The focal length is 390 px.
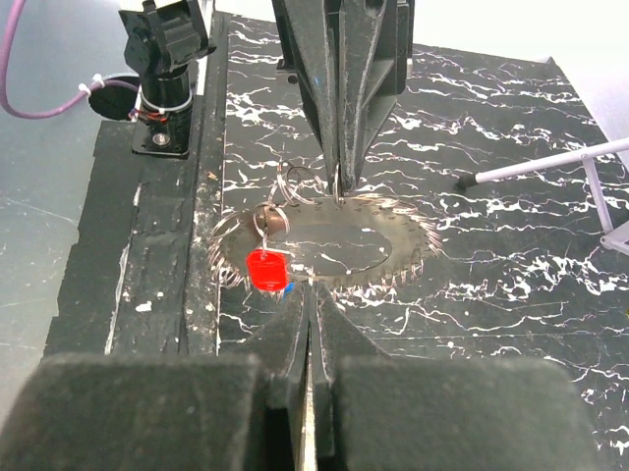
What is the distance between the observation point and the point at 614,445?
412 millimetres

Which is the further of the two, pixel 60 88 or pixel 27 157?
pixel 60 88

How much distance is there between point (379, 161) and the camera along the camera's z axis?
0.565m

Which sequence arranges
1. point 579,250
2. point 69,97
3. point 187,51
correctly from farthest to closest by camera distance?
point 579,250 → point 69,97 → point 187,51

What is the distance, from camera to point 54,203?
427 millimetres

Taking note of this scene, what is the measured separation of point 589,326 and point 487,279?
0.142 m

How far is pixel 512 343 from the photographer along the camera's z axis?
452mm

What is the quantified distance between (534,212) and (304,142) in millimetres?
360

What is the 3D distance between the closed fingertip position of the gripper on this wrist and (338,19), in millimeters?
127

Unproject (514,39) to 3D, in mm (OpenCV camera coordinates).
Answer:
(431, -432, 822)

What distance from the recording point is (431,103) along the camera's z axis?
66.6 cm

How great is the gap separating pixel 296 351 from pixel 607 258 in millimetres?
643

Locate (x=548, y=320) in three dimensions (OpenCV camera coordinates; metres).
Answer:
(0.294, 0.102, 0.480)

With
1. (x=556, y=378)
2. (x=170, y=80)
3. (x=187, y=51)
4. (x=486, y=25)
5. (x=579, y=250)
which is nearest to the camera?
(x=556, y=378)

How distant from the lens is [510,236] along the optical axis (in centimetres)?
54.0

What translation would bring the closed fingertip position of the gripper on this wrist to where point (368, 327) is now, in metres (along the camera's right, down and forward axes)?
(0.060, 0.077, 0.276)

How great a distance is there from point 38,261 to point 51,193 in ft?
0.285

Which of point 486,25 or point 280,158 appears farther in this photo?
point 486,25

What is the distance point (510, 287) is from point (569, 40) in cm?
65.6

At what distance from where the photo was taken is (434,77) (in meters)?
0.710

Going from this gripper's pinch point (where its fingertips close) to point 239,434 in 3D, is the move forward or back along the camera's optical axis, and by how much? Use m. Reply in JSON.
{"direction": "back", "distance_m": 0.118}

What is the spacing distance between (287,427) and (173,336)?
36.5cm

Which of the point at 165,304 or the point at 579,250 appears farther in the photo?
the point at 579,250

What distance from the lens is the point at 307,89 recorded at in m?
0.179

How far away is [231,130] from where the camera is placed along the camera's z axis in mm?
538

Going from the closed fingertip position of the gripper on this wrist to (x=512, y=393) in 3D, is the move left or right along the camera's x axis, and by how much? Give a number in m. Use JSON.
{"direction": "right", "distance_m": 0.018}

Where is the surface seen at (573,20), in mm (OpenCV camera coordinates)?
(541, -460, 798)
